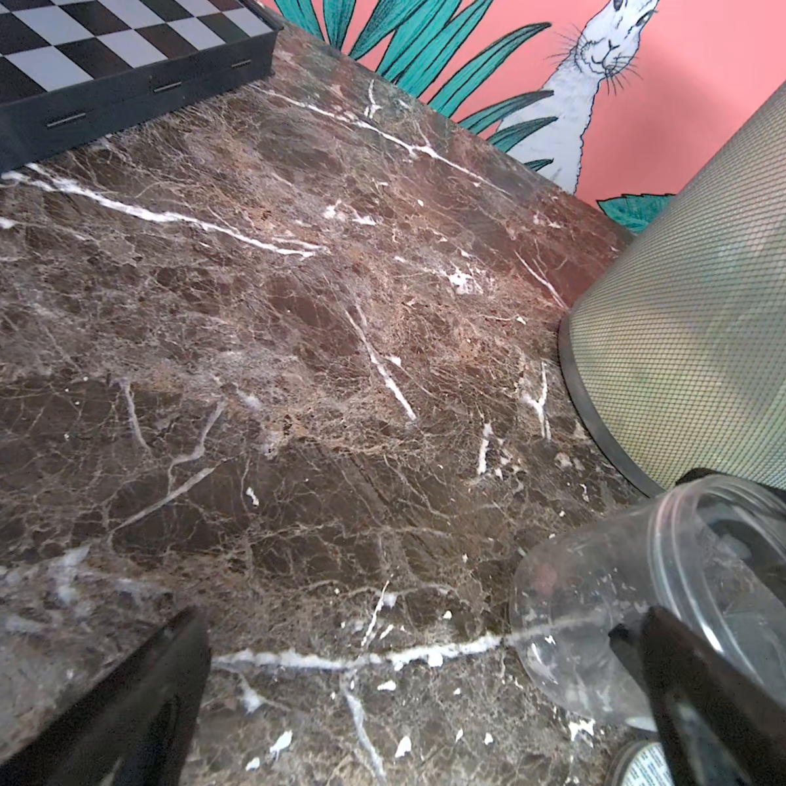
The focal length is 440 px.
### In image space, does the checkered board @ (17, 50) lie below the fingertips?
no

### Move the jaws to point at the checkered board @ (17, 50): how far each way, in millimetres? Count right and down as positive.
(-214, -130)

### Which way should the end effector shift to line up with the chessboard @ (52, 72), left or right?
left

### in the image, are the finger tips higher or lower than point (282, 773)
higher

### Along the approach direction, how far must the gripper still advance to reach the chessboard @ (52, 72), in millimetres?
221

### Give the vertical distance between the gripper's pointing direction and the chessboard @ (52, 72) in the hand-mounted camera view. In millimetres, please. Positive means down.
-120

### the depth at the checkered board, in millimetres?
234

